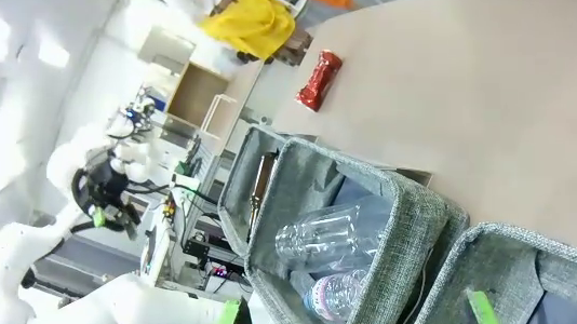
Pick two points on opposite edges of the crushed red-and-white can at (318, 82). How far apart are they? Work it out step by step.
True span ~ 12.0 cm
Endpoints: (306, 105), (334, 54)
Span in pixels = sqrt((334 - 306)**2 + (105 - 54)**2) = 58 px
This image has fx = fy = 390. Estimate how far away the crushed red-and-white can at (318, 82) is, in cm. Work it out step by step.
Depth = focal length * true span / span in pixels = 390 * 12.0 / 58 = 80.7 cm
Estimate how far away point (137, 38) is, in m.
4.713
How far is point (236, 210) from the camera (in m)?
0.891
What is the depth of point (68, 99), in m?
4.376
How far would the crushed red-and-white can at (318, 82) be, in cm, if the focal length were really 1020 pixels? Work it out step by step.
Depth = focal length * true span / span in pixels = 1020 * 12.0 / 58 = 211.0 cm
